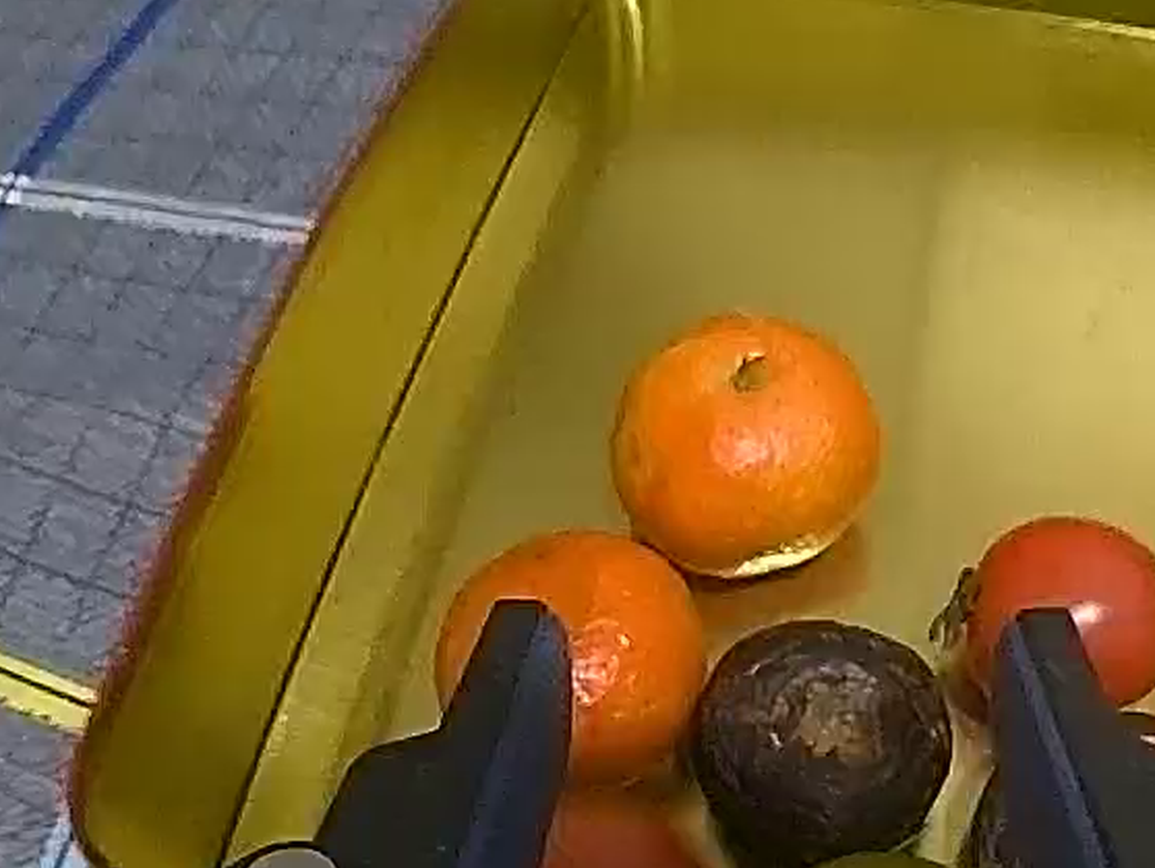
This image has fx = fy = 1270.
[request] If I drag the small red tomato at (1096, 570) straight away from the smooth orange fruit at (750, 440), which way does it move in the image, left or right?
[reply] right
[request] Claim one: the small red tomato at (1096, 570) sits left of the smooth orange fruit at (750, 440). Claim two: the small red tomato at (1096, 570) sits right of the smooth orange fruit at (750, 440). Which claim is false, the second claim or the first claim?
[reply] the first claim
